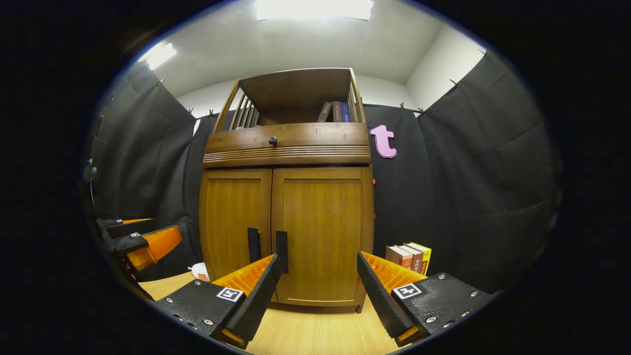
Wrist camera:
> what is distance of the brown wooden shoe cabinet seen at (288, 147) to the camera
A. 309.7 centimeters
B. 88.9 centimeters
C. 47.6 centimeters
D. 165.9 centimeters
C.
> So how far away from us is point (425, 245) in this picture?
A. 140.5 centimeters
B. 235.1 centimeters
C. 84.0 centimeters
C.
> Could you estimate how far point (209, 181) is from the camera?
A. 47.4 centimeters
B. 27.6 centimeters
A.
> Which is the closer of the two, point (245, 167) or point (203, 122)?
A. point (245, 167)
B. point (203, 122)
A.
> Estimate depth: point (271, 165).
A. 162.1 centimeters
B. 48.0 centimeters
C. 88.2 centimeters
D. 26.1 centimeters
B.
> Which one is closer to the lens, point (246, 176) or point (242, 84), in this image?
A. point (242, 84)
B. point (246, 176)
B.
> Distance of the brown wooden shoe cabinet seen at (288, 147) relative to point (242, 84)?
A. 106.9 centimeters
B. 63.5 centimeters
B.
